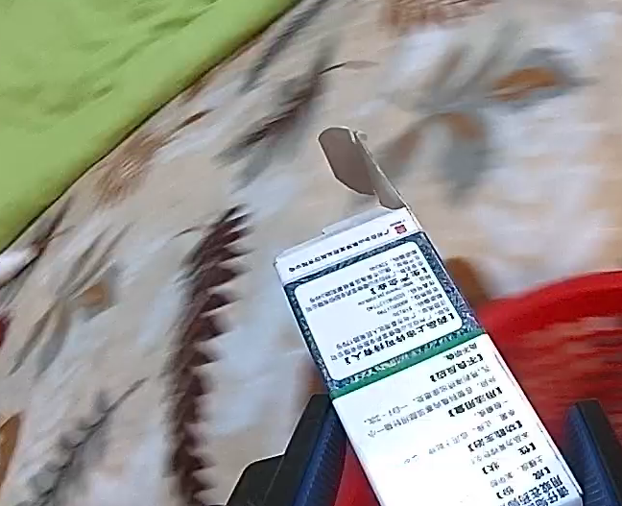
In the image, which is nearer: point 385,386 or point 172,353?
point 385,386

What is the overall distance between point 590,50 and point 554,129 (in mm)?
69

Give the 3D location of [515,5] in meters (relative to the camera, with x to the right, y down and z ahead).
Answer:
(0.147, -0.190, 0.400)

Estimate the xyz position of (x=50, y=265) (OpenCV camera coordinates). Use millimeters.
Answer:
(-276, 12, 578)

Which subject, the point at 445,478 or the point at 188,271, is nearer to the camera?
the point at 445,478

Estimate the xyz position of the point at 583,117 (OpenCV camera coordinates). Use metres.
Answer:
(0.142, -0.074, 0.284)

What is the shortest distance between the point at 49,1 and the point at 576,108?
778 mm

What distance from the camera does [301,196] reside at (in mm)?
374

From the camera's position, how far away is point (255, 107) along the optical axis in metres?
0.532

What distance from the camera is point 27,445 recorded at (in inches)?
15.20

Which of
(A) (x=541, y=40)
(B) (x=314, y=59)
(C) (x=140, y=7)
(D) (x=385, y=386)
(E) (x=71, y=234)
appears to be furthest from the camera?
(C) (x=140, y=7)

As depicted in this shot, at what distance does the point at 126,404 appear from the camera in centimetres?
34.3

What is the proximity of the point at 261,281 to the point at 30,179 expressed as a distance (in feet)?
1.687

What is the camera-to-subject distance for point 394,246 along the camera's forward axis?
132mm

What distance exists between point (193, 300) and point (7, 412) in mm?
227

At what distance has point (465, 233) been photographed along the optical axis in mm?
283

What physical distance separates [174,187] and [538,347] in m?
0.372

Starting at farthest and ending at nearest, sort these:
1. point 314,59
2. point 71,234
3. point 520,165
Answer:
point 71,234 → point 314,59 → point 520,165

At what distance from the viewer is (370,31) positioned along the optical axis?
493 mm

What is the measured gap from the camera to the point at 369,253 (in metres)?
0.132

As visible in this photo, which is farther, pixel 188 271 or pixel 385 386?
pixel 188 271

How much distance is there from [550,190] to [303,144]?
0.660 ft

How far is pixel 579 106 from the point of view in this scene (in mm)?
290
